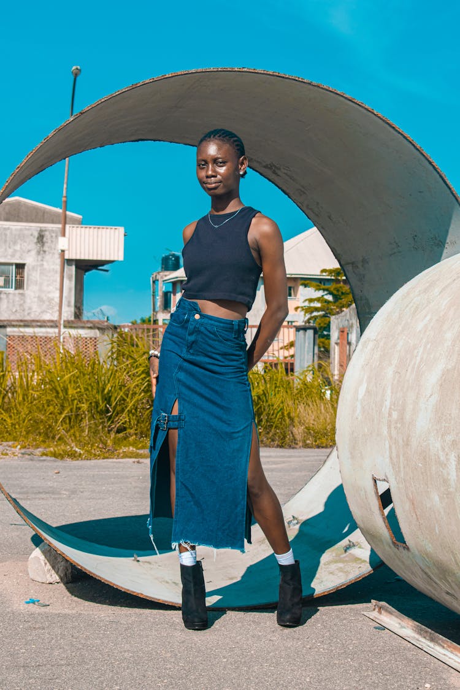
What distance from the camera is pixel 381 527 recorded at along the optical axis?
296 cm

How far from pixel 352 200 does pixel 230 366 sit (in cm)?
153

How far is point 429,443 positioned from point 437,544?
0.34 m

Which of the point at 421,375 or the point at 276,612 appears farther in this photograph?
the point at 276,612

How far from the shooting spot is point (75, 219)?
32969 millimetres

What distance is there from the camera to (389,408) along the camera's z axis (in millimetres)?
2734

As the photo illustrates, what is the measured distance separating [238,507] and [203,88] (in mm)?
1917

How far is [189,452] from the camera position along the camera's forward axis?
309 cm

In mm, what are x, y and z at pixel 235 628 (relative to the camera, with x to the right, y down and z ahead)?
(21, 1129, 3057)

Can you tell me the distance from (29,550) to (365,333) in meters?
2.32

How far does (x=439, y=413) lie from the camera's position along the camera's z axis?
7.97 feet

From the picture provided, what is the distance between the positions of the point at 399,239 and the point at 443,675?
7.35ft

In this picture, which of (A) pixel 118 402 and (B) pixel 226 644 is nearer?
(B) pixel 226 644

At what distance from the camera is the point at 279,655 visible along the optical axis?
2746mm

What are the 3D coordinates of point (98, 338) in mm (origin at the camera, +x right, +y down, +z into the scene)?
(-1716, -88, 10000)

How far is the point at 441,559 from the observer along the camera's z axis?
8.24ft

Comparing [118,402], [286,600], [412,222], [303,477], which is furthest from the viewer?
[118,402]

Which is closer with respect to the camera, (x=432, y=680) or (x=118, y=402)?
(x=432, y=680)

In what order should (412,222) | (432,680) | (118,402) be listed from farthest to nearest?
1. (118,402)
2. (412,222)
3. (432,680)

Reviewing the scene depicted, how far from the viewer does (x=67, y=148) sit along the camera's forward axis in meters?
3.53

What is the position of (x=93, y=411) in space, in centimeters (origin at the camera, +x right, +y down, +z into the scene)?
(-156, 76, 875)

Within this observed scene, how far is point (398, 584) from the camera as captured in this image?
3.90 m

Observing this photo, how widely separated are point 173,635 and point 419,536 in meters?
1.04
